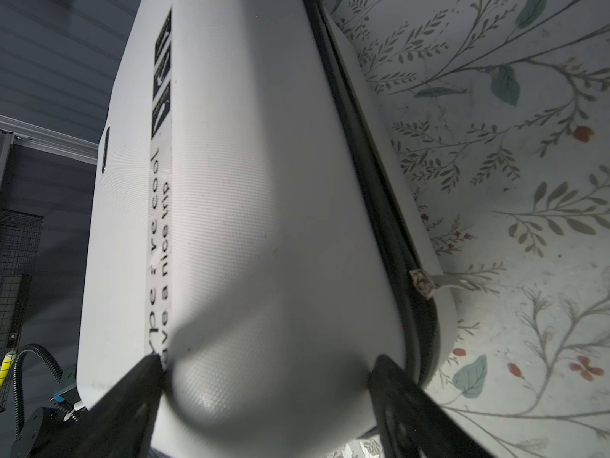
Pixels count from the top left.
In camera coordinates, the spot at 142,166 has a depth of 13.8cm.
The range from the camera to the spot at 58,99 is 51.4cm.
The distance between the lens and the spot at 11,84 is 45.8cm.
